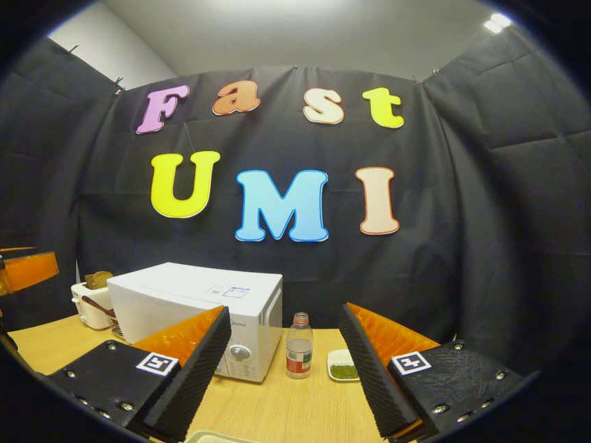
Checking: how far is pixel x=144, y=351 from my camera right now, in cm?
6.4 centimeters.
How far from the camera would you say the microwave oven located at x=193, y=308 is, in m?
0.328 meters.
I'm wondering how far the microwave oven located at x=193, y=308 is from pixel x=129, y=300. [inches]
6.9 inches.
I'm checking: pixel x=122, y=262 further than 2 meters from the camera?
No.
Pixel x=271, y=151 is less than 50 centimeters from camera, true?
No.
